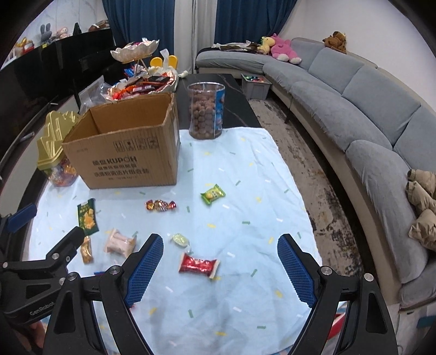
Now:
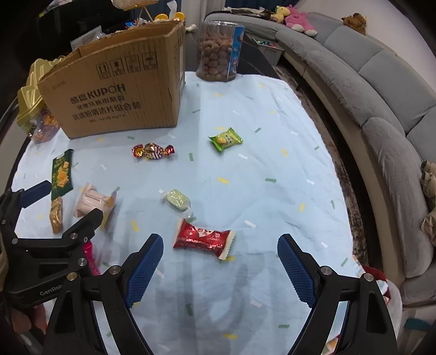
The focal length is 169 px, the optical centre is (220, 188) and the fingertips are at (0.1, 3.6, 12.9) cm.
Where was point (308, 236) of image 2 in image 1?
[276, 260]
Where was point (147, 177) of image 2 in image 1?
[157, 224]
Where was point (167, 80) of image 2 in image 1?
[166, 155]
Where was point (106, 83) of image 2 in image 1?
[122, 155]
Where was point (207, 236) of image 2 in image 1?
[200, 264]
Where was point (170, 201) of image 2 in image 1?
[175, 241]
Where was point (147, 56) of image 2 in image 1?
[150, 139]
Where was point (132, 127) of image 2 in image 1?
[142, 184]
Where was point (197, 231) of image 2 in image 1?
[194, 260]
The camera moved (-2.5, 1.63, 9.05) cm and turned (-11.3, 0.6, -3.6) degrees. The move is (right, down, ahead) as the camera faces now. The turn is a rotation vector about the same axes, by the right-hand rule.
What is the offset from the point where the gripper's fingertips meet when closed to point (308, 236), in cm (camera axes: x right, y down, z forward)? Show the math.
In image 1: (276, 260)
Lens distortion: too large to triangulate
Depth by eye ≈ 18.8 cm
Right of the camera ≈ 11.2 cm
Down from the camera ≈ 6.1 cm
From the fingertips = (right, down, depth) - fingertips = (11.2, 6.1, 18.8) - (0.1, 3.6, 12.9) = (11.1, 2.5, 5.9) cm
Between the fingers? no
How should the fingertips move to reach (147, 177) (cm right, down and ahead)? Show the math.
In image 1: (157, 224)
Lens distortion: small
Without the rotation = (157, 224) rotated by (11.3, -0.6, 3.6) degrees = (155, 186)
Shift in y = 186 - 177 = 9 px, too small to triangulate
Depth by eye ≈ 20.5 cm
Right of the camera ≈ -9.6 cm
Down from the camera ≈ -1.4 cm
From the fingertips = (right, down, depth) - fingertips = (-9.6, -1.4, 20.5) - (0.1, 3.6, 12.9) = (-9.7, -5.0, 7.6) cm
Between the fingers? no
